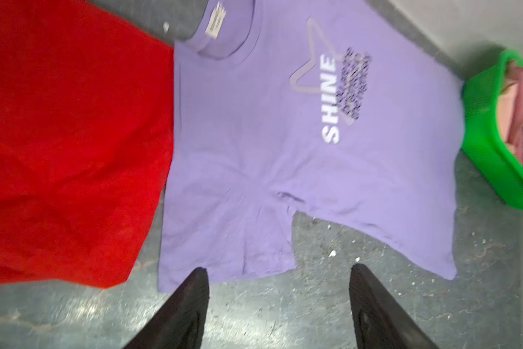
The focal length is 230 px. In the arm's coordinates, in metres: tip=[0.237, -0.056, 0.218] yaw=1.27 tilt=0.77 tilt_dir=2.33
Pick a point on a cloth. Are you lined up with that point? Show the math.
Cloth: pixel (60, 79)
Where the gripper would land, going straight down: (203, 226)
Gap right in the image: about -0.141 m
Gap up in the image: about 0.135 m
Image right, in the arm's axes = (cos(yaw), sin(yaw)) = (cos(1.27), sin(1.27)) = (0.296, 0.955)
Image up, in the arm's axes = (-sin(yaw), cos(yaw)) = (-0.955, 0.296)
Move = gap right * image right + gap up * image up = -0.141 * (0.296, 0.955) + 0.135 * (-0.955, 0.296) = (-0.171, -0.095) m
Goal = tip + move = (0.237, -0.056) + (-0.171, -0.095) = (0.066, -0.151) m
Length of the move = sqrt((-0.171)^2 + (-0.095)^2) = 0.196 m
Lined up (within 0.02 m)? 0.196 >= 0.02, so no
